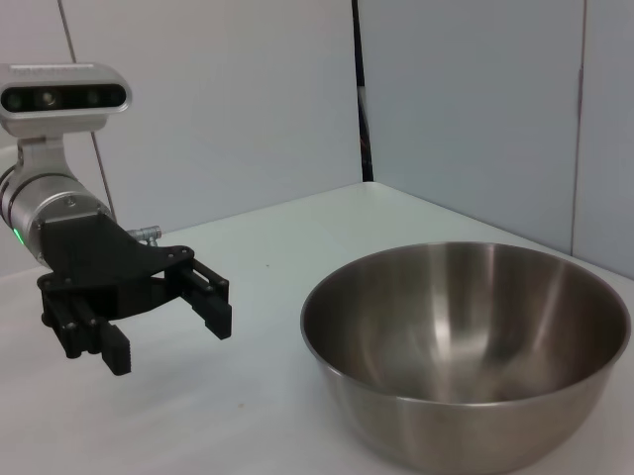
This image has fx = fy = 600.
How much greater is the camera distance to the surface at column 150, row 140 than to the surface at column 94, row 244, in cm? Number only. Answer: 43.4
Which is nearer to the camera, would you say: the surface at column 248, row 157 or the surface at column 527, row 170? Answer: surface at column 527, row 170
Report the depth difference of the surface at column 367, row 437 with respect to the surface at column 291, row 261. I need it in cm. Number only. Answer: -34.4
